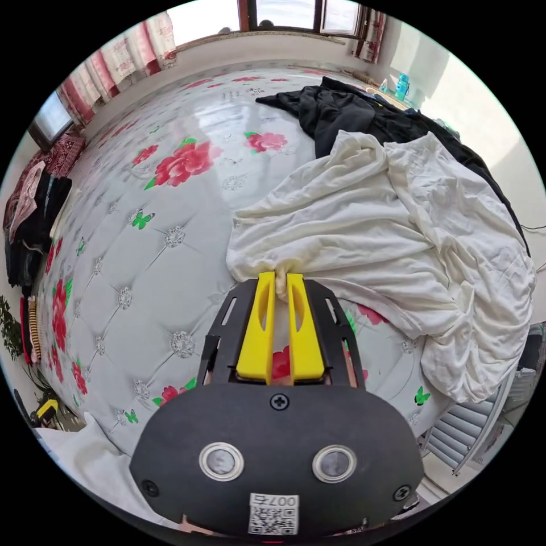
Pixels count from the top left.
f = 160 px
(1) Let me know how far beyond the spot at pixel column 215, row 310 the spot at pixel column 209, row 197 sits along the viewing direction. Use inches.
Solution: 1.5 inches
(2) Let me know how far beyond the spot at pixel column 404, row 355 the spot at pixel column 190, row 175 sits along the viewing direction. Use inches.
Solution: 2.8 inches
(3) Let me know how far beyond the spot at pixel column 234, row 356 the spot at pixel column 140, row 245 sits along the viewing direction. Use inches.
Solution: 5.5 inches
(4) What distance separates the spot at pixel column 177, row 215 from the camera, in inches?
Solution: 8.5 inches
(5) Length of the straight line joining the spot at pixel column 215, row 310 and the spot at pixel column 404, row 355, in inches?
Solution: 10.3 inches
